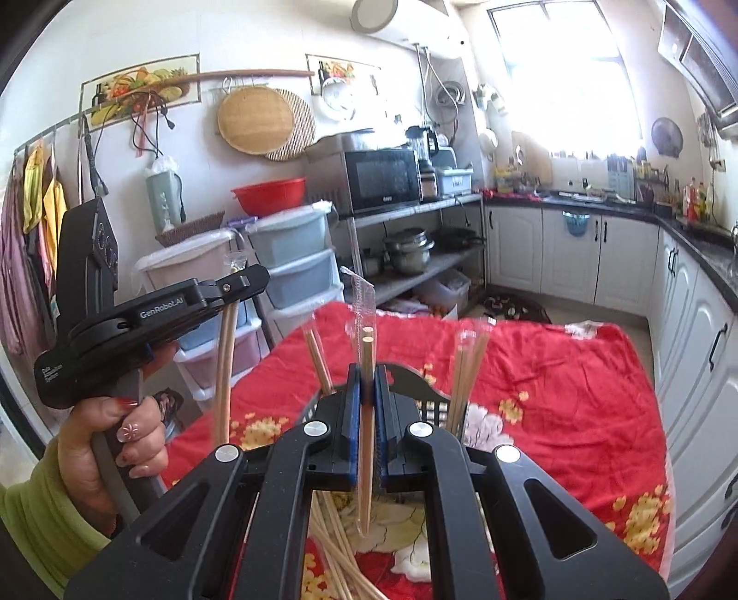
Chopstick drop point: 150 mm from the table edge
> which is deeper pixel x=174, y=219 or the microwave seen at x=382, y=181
microwave seen at x=382, y=181
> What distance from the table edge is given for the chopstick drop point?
150 mm
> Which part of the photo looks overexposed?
The window at the back of the kitchen is washed out by bright daylight.
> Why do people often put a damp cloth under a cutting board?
It keeps the board from slipping while they chop.
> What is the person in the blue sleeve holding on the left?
The sleeve is actually green, and the hand is holding a black gripper device.
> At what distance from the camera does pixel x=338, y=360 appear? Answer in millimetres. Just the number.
575
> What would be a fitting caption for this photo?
Gripper holding wrapped chopsticks in a kitchen
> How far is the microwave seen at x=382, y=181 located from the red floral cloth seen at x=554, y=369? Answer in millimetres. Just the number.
995
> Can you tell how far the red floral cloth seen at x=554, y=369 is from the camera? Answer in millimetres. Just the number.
407
